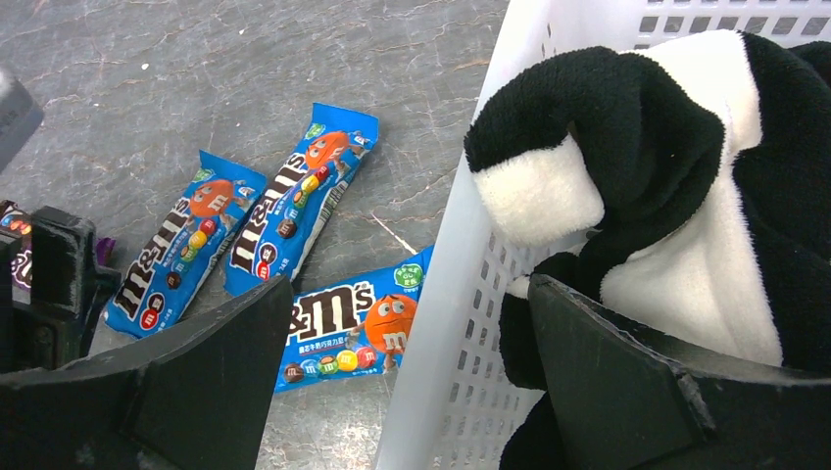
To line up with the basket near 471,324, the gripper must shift right.
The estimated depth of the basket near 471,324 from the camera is 144 millimetres.
